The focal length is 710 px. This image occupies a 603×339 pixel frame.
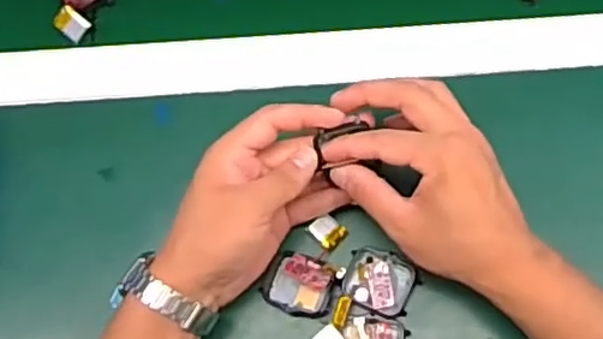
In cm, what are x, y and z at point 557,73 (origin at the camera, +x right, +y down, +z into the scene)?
(18.4, -6.9, 49.8)

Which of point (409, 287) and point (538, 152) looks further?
point (538, 152)

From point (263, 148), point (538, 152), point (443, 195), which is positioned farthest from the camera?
point (538, 152)

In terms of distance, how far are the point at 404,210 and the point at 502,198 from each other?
5.7cm

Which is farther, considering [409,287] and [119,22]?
[119,22]

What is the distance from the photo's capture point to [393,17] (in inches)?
22.15

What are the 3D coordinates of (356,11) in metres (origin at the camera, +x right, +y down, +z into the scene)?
(0.044, -0.124, 0.568)

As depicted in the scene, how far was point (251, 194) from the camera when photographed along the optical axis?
0.418m

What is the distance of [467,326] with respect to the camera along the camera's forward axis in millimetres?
444

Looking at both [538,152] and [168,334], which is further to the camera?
[538,152]

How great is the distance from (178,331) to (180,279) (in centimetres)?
3.2

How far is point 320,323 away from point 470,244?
0.118 metres

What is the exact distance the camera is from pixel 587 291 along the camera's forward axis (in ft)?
1.262

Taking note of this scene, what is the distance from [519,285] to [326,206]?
13.7 centimetres

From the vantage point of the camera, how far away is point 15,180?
0.514 metres

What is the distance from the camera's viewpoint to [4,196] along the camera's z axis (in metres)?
0.512

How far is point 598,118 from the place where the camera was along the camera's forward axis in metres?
0.497

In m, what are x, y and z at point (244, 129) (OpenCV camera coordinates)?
(-0.033, -0.023, 0.429)

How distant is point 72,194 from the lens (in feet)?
1.666

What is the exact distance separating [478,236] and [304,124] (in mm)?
122

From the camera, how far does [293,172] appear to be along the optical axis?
0.431 meters

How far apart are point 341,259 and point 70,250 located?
0.185 m

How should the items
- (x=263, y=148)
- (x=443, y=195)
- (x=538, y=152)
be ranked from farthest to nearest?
(x=538, y=152) > (x=263, y=148) > (x=443, y=195)
